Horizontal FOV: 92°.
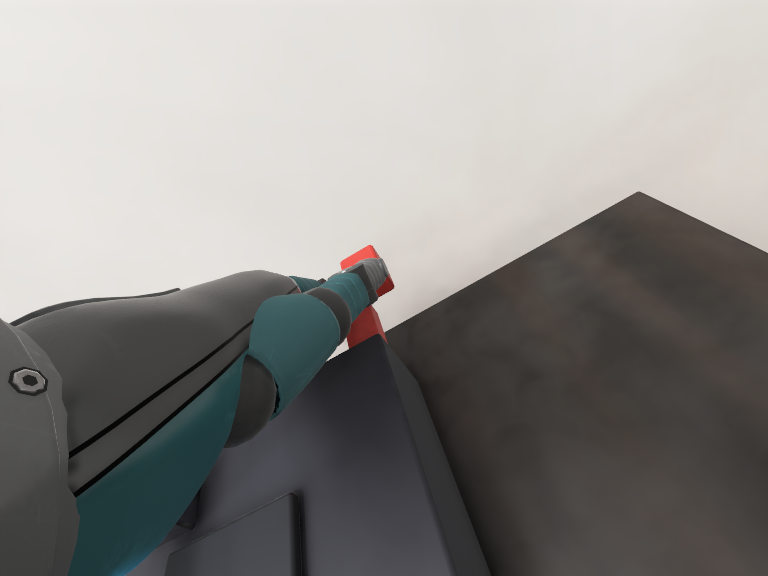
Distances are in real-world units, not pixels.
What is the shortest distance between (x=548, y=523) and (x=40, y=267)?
0.42 meters

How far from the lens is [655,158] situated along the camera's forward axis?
1.344 feet

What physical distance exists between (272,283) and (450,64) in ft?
0.92

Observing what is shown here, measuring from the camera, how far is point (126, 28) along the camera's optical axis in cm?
25.0

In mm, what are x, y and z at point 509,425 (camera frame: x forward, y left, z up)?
(176, -59, -65)

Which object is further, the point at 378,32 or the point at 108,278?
the point at 108,278

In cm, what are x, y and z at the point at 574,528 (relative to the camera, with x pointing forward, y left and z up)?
(14.0, -7.2, -9.0)

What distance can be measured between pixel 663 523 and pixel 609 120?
0.37 m

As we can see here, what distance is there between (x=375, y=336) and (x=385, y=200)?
0.21m

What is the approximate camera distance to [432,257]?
1.371 feet

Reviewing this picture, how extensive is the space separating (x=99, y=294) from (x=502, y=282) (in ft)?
1.20

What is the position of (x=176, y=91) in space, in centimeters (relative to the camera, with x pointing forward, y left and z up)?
(27.6, 15.4, 14.6)

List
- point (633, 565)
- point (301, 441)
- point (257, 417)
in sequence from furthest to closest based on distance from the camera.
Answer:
point (301, 441), point (633, 565), point (257, 417)

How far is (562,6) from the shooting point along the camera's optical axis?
30.2 cm

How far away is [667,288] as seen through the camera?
0.18 m

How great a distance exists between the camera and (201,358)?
0.07m

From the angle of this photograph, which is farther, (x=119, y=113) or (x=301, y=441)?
(x=119, y=113)

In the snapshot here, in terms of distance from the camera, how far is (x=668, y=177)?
42.9cm

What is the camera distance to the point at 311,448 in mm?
158

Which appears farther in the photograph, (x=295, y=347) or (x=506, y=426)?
(x=506, y=426)

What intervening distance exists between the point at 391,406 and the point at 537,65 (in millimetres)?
325

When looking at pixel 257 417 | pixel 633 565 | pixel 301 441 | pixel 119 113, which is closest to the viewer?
pixel 257 417

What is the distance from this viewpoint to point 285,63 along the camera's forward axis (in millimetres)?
281
